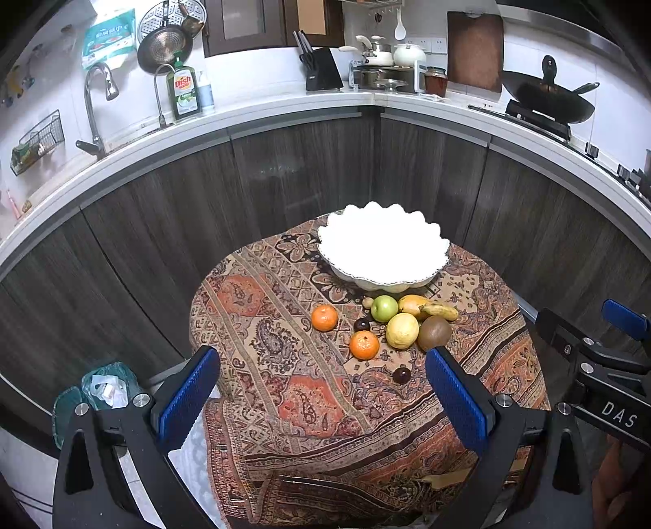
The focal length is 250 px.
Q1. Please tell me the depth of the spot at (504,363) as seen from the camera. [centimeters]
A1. 32.2 cm.

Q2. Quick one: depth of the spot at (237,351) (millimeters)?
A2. 401 mm.

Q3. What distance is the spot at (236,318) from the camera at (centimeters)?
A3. 45.4 cm.

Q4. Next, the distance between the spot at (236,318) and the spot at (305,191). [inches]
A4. 16.8 in.

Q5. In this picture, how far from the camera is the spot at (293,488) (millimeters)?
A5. 201 mm.

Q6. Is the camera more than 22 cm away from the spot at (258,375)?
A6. Yes.

